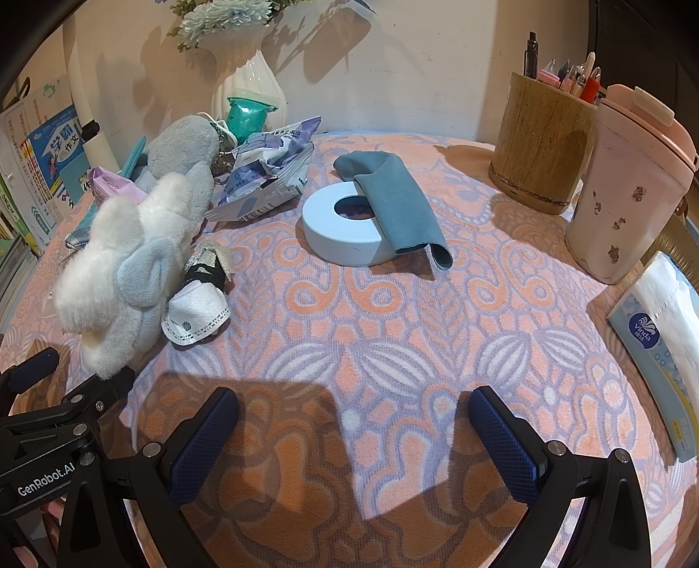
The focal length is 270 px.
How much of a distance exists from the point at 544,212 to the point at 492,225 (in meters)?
0.082

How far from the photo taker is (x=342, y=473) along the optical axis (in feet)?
0.276

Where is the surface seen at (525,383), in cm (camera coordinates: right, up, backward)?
(8.4, -4.5, -10.4)

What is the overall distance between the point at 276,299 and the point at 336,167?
5.63 inches

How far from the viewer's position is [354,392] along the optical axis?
0.349 ft

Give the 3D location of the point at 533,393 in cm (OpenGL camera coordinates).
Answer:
(8.7, -4.9, -10.0)

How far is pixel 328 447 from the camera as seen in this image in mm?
91

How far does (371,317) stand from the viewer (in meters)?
0.131

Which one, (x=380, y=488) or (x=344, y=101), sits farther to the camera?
(x=344, y=101)

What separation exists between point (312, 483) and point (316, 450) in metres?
0.014

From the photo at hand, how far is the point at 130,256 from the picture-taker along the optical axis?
0.077 metres

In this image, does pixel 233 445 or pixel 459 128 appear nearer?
pixel 233 445

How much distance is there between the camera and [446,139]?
0.292m

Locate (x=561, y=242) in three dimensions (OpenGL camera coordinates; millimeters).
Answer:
(174, 39, -174)

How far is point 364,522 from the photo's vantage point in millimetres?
70

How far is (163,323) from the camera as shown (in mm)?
106

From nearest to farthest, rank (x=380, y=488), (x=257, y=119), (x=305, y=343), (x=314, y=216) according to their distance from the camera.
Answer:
(x=380, y=488) < (x=305, y=343) < (x=314, y=216) < (x=257, y=119)

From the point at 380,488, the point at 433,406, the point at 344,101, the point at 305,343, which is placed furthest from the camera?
the point at 344,101

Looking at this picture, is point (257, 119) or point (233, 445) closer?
point (233, 445)

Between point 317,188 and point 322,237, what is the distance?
8.6 cm

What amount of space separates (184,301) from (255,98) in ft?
0.778

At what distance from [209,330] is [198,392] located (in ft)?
0.097

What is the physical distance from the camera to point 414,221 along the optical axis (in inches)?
5.59
